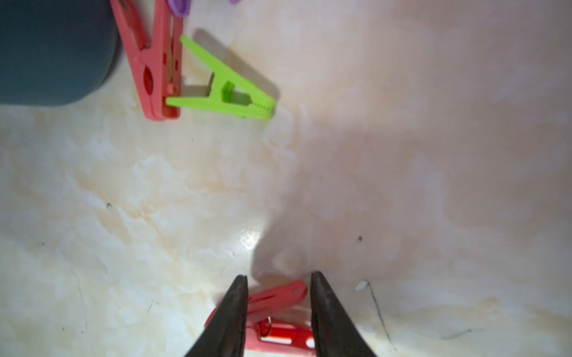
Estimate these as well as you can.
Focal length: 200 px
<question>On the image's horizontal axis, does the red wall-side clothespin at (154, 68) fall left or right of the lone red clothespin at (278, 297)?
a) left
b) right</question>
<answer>a</answer>
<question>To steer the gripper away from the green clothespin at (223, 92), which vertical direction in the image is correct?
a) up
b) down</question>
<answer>b</answer>
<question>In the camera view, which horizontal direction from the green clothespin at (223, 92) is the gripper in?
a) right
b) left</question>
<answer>a</answer>
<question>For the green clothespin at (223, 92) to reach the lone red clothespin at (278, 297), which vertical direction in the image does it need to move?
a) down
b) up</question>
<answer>a</answer>
